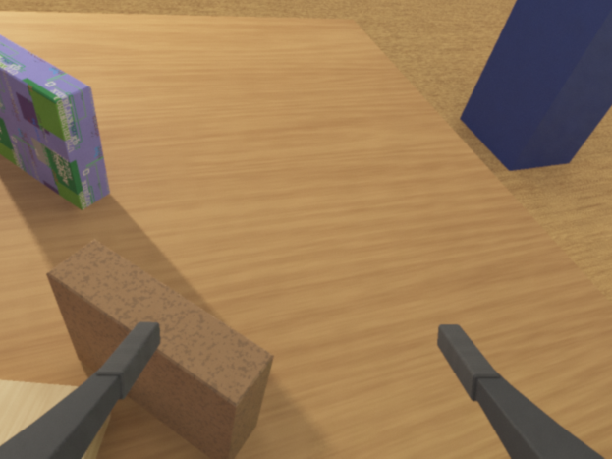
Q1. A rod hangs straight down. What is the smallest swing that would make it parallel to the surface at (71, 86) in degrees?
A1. 90

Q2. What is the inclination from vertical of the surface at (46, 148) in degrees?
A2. 0

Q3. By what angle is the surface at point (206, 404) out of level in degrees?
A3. 90

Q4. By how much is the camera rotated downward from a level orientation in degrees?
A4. 46

